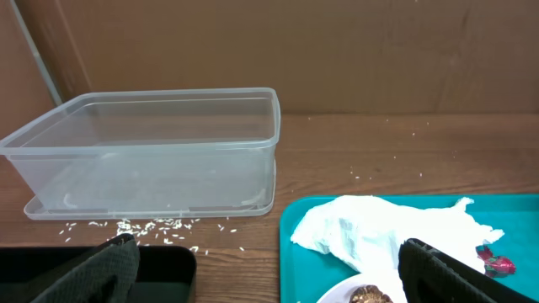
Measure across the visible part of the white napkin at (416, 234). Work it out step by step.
True span: about 20.8 cm
Edge pixels: (293, 234), (503, 234)
Span in pixels = 503 - 293 = 210 px
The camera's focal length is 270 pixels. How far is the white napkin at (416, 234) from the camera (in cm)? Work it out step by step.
Depth = focal length * true span / span in pixels = 270 * 20.8 / 210 = 26.7 cm
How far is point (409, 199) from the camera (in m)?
0.339
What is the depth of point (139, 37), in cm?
55.2
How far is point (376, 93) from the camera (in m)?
0.582
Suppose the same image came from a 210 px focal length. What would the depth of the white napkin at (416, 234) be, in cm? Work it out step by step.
Depth = focal length * true span / span in pixels = 210 * 20.8 / 210 = 20.8 cm
